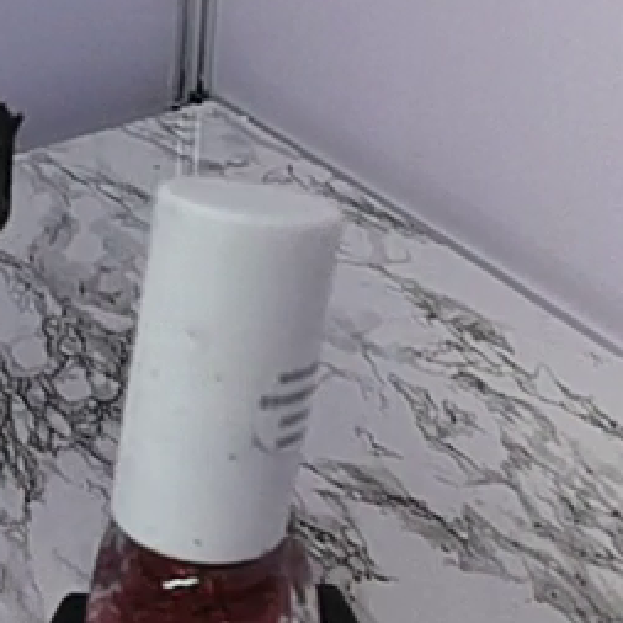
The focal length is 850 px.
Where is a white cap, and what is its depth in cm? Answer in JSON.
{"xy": [240, 277], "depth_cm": 6.4}
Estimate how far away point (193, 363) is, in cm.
6.6
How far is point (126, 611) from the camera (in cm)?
6.6
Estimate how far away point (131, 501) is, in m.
0.070
